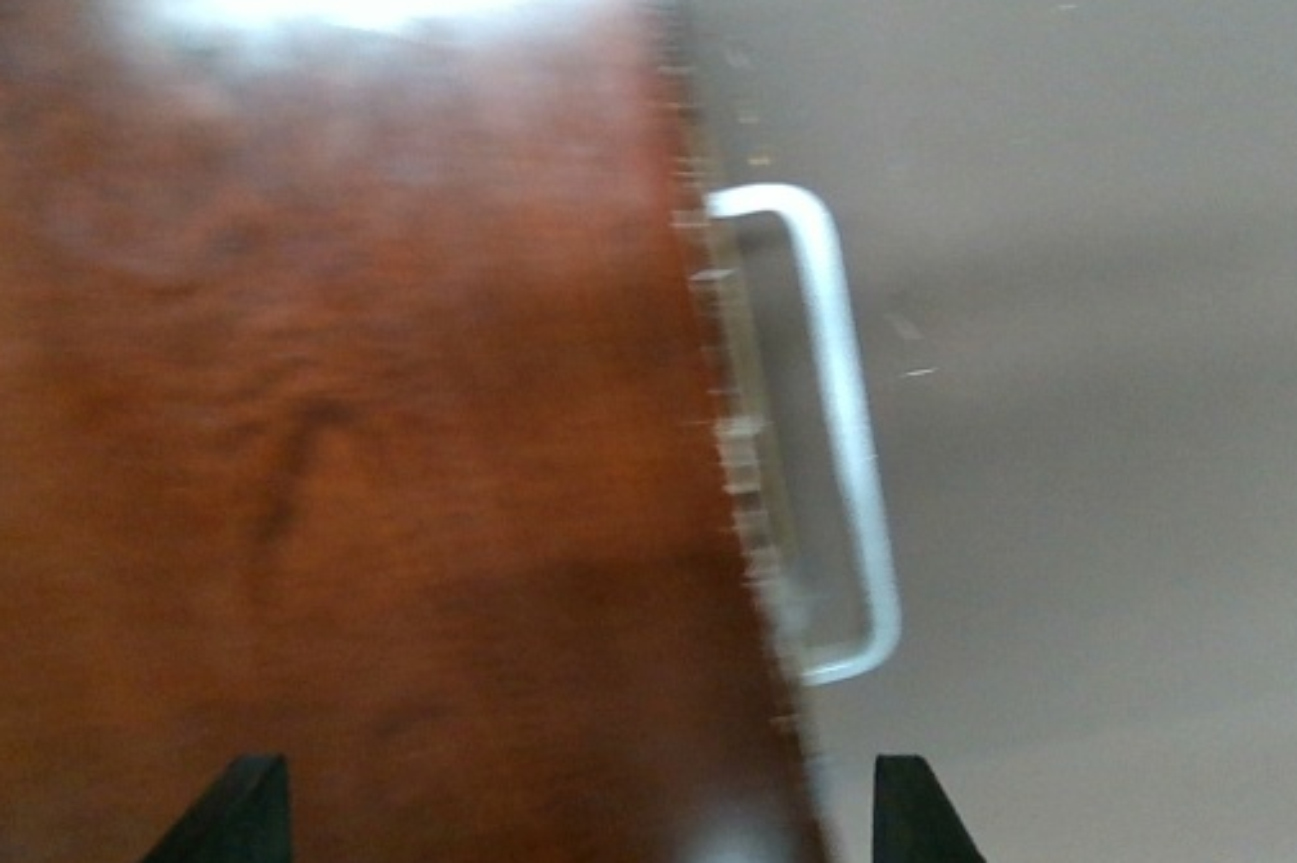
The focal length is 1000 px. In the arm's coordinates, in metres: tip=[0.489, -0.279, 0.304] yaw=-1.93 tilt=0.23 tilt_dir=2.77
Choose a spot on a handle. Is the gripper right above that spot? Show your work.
Handle: at (810, 227)
Spot straight below the gripper: (605, 523)
Gap right in the image ≈ 0.084 m
Gap up in the image ≈ 0.043 m
Image right, in the arm's axes = (cos(yaw), sin(yaw)) = (cos(-1.93), sin(-1.93)) = (-0.352, -0.936)
Image up, in the arm's axes = (-sin(yaw), cos(yaw)) = (0.936, -0.352)
Move = gap right × image right + gap up × image up = 0.084 × (-0.352, -0.936) + 0.043 × (0.936, -0.352) = (0.011, -0.094) m
Goal = tip + move = (0.489, -0.279) + (0.011, -0.094) = (0.500, -0.373) m
Distance to move = √(0.011² + (-0.094)²) = 0.095 m
Lined up (within 0.02 m)? 0.095 ≥ 0.02, so no
